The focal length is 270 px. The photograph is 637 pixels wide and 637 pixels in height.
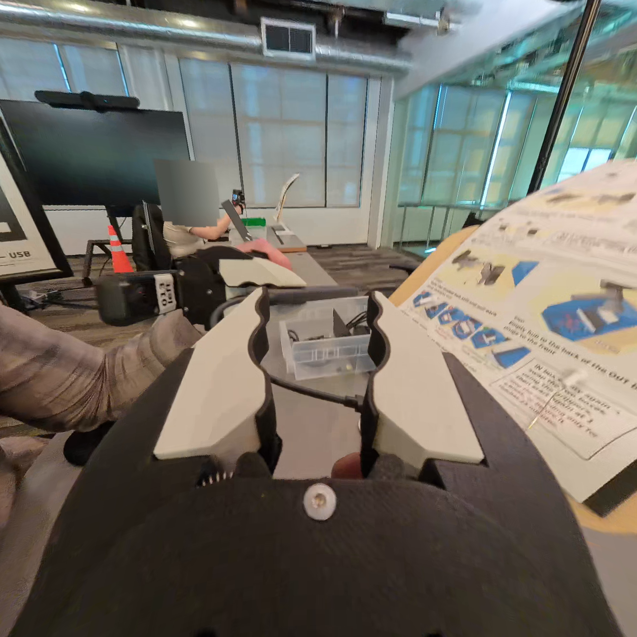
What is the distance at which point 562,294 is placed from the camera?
27.1 centimetres

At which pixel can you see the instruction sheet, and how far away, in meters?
(537, 310), 0.278 meters

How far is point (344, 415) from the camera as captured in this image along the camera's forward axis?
0.48 metres

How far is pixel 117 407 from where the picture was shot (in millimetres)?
422

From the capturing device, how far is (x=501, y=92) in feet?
16.23

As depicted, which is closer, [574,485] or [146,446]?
[146,446]

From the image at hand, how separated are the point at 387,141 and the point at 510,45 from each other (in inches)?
70.58

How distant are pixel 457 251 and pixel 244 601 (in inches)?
17.50

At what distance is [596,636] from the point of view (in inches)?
1.54

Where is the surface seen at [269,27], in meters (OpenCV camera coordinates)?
(-0.598, -3.580, 3.287)

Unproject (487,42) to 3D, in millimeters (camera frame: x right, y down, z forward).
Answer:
(1762, -2876, 2786)

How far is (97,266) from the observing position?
12.637 ft

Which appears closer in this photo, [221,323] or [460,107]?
[221,323]

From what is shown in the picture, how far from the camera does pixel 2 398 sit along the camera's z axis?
0.34 m

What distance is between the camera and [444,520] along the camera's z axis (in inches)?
1.87

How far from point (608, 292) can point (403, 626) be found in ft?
1.10

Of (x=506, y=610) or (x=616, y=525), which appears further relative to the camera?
(x=616, y=525)

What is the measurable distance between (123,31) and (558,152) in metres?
6.63
